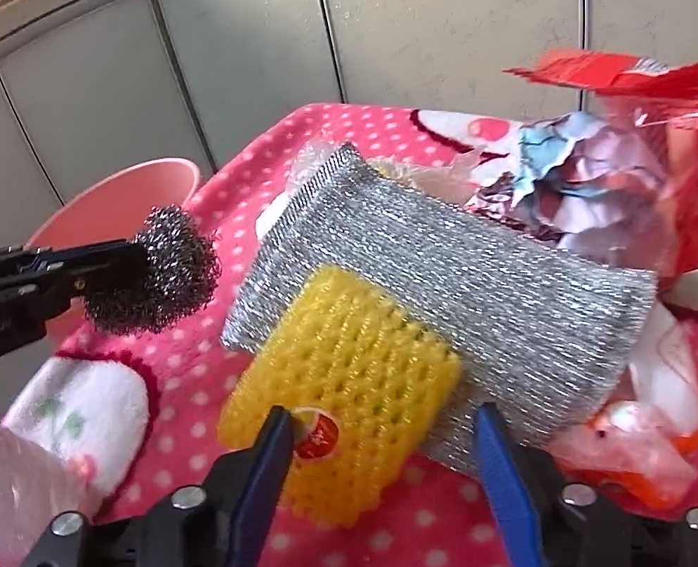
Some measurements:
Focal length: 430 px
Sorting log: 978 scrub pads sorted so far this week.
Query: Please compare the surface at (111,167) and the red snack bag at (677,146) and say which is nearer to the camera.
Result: red snack bag at (677,146)
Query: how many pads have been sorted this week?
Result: 978 scrub pads have been sorted so far this week.
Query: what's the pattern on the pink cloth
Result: It has small pale dots, plus some cartoon-style prints.
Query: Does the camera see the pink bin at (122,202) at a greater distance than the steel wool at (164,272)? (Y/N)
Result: Y
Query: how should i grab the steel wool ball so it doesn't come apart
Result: pinch gently, don't pull on strands
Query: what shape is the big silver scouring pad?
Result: It's a flat rectangle.
